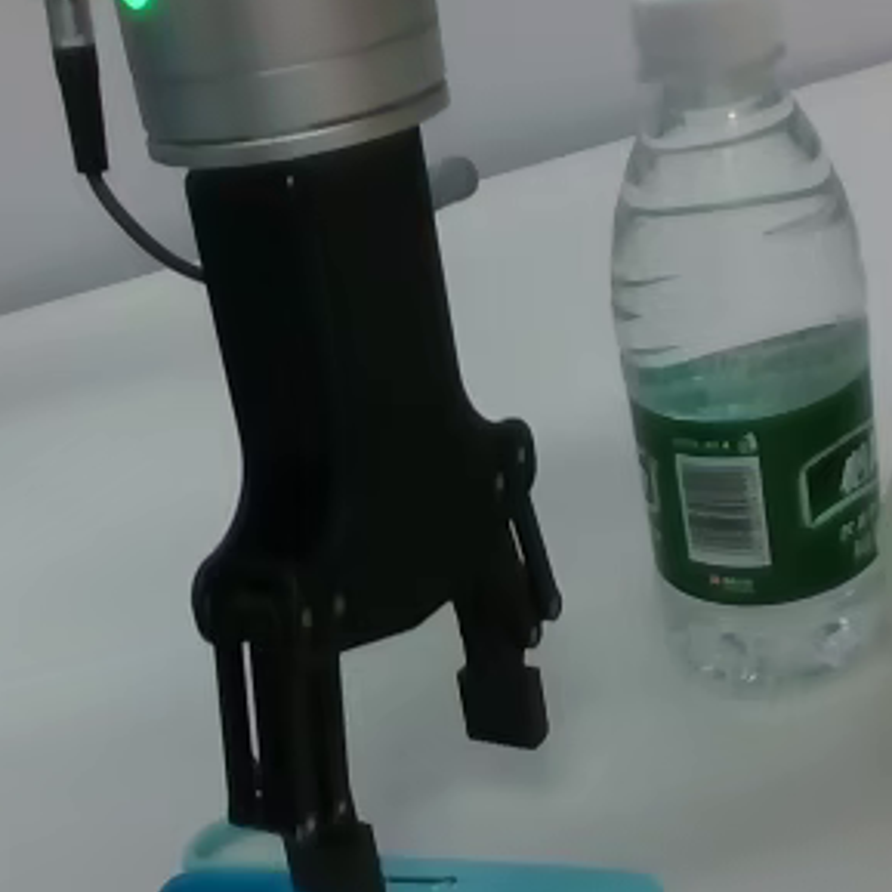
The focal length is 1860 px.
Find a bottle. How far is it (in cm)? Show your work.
Position in the image: (745, 362)
Edge pixels: (619, 340), (866, 299)
Size in the image = sqrt((866 - 619)^2 + (340 - 299)^2) = 250 px
Real size: about 5.8 cm
Depth = focal length * real size / size in the image = 1860 * 5.8 / 250 = 43.2 cm
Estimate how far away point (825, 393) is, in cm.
44.2
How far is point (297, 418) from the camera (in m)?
0.365
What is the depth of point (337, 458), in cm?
36.6
